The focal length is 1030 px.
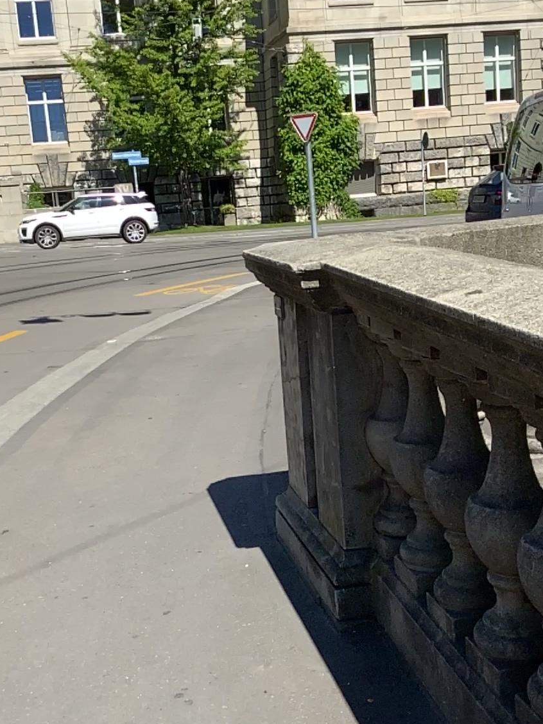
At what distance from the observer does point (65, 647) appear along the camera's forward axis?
2.96 meters

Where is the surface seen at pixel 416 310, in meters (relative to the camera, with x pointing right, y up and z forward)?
(0.31, 0.11, 2.19)

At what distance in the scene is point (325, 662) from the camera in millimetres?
2768

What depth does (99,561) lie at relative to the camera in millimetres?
3597

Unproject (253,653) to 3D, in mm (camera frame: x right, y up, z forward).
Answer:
(-51, -817, 2859)

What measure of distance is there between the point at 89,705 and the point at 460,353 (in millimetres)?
1357

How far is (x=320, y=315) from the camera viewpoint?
290 cm

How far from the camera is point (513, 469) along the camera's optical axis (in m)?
2.11

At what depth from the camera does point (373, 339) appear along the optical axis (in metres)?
2.55

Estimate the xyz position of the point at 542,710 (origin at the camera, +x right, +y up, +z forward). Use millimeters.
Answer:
(528, -679, 1983)

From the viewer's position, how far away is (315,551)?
10.4 ft

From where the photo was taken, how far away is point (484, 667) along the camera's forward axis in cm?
224

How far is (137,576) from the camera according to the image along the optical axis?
11.3 feet
